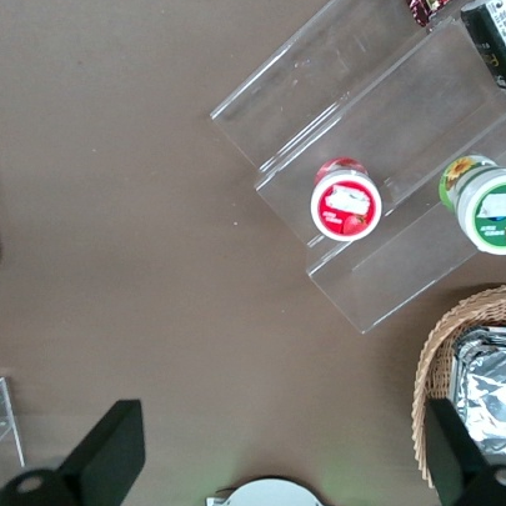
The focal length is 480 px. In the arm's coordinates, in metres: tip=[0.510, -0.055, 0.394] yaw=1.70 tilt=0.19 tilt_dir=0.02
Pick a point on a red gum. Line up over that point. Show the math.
Red gum: pixel (345, 201)
Spot straight below the gripper: (311, 213)
Offset right in the image ≈ 0.026 m
Offset up in the image ≈ 0.010 m
Image right, in the arm's axes = (cos(yaw), sin(yaw)) = (cos(1.70), sin(1.70)) = (-0.129, 0.992)
Image up, in the arm's axes = (-sin(yaw), cos(yaw)) = (-0.992, -0.129)
Move = offset right * image right + offset up * image up = 0.026 * (-0.129, 0.992) + 0.010 * (-0.992, -0.129) = (-0.013, 0.025) m
Goal = tip + move = (0.510, -0.055) + (-0.013, 0.025) = (0.497, -0.030) m
Distance to move = sqrt((-0.013)^2 + 0.025^2) = 0.028 m
Already lined up (within 0.02 m)? 0.028 >= 0.02, so no
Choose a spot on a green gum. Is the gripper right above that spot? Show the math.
Green gum: pixel (501, 209)
Spot straight below the gripper: (311, 213)
Offset right in the image ≈ 0.123 m
Offset up in the image ≈ 0.018 m
Image right, in the arm's axes = (cos(yaw), sin(yaw)) = (cos(1.70), sin(1.70)) = (-0.129, 0.992)
Image up, in the arm's axes = (-sin(yaw), cos(yaw)) = (-0.992, -0.129)
Move = offset right * image right + offset up * image up = 0.123 * (-0.129, 0.992) + 0.018 * (-0.992, -0.129) = (-0.034, 0.120) m
Goal = tip + move = (0.510, -0.055) + (-0.034, 0.120) = (0.476, 0.065) m
Distance to move = sqrt((-0.034)^2 + 0.120^2) = 0.125 m
Lined up (within 0.02 m)? 0.125 >= 0.02, so no
